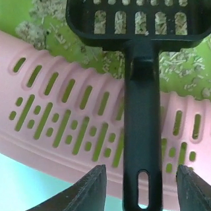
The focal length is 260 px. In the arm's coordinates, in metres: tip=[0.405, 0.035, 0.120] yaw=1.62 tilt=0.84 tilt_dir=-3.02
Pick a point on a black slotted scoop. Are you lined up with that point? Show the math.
Black slotted scoop: pixel (141, 147)
Where the gripper would land if it went straight down: (141, 171)
Gap right in the image ≈ 0.001 m
Gap up in the image ≈ 0.014 m
Image right, in the arm's axes = (cos(yaw), sin(yaw)) = (cos(1.62), sin(1.62)) = (-0.049, 0.999)
Image up, in the arm's axes = (-sin(yaw), cos(yaw)) = (-0.999, -0.049)
Move = gap right × image right + gap up × image up = 0.001 × (-0.049, 0.999) + 0.014 × (-0.999, -0.049) = (-0.014, 0.000) m
Goal = tip + move = (0.405, 0.035) + (-0.014, 0.000) = (0.391, 0.035) m
Distance to move = √((-0.014)² + 0.000²) = 0.014 m
Lined up (within 0.02 m)? 0.014 < 0.02, so yes
